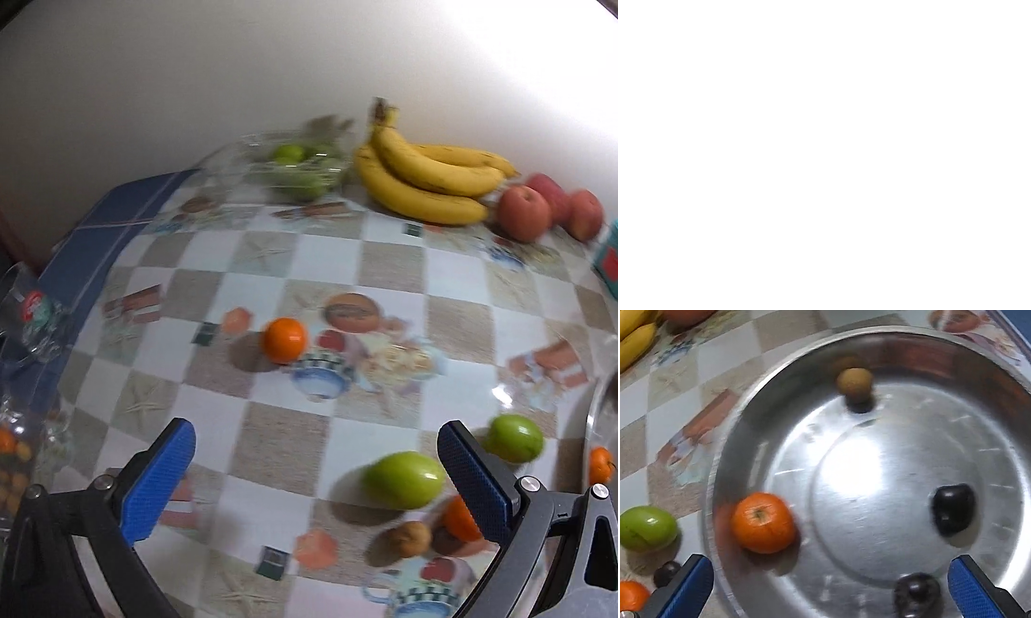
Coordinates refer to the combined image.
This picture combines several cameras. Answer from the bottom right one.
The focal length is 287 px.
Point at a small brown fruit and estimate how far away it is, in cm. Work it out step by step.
Position in the image: (853, 383)
Edge pixels: (836, 385), (871, 385)
Apparent span = 871 - 836 = 35 px
Real span ≈ 2.4 cm
Distance from the camera = focal length × real span / apparent span = 287 × 2.4 / 35 = 19.7 cm
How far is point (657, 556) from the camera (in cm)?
18.8
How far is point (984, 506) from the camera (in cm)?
16.1
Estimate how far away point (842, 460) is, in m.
0.189
